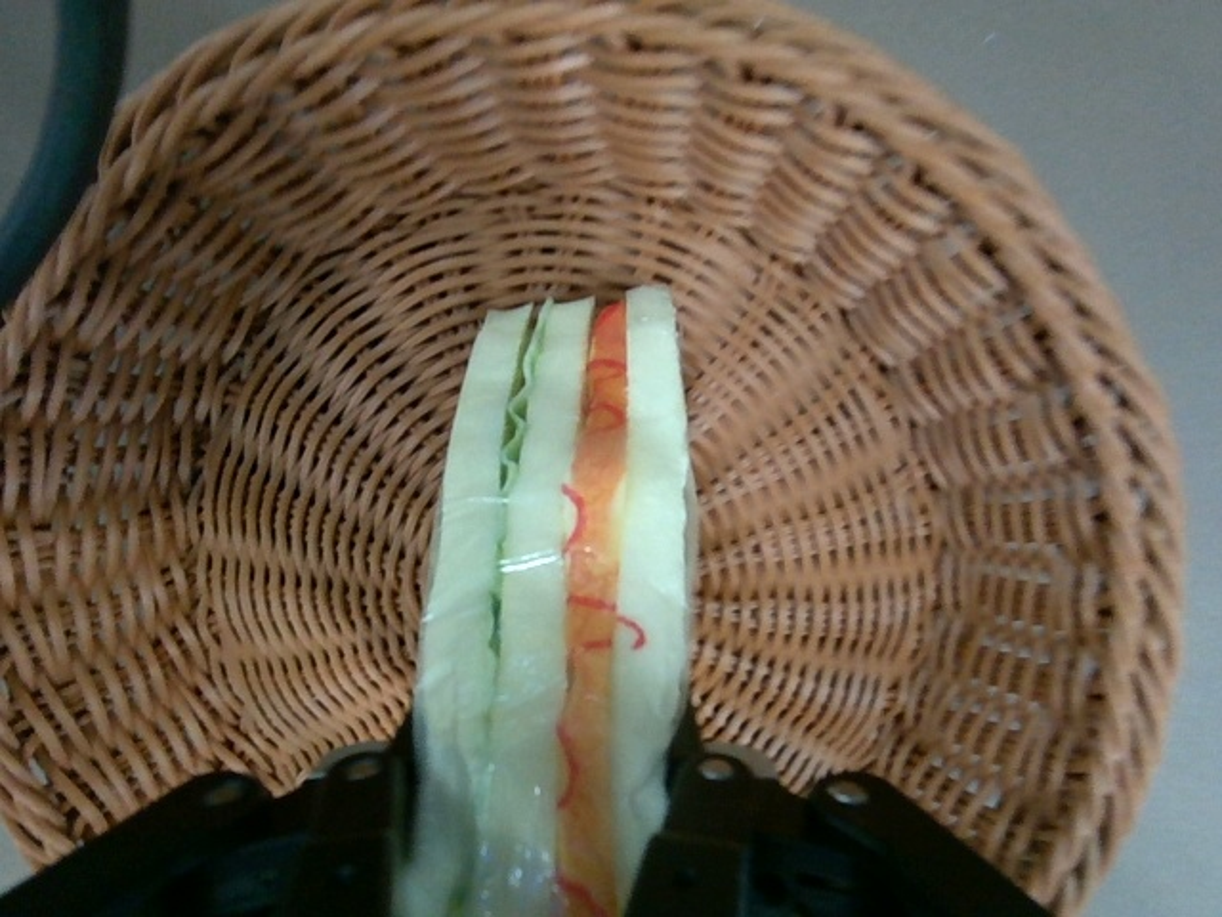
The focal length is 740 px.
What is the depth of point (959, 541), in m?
0.200
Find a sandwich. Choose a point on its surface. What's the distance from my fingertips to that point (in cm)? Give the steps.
Where the fingertips would meet: at (561, 705), depth ≈ 16.3 cm
Sandwich: at (556, 593), depth ≈ 13.8 cm
Forward = object depth − fingertip depth = 13.8 − 16.3 = -2.5 cm
Right of the fingertips ≈ 0.1 cm
Down from the fingertips ≈ -2.9 cm
Distance = √(forward² + right² + down²) = √((-2.5)² + 0.1² + (-2.9)²) = 3.8 cm
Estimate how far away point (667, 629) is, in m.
0.137
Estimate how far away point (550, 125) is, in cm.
17.5
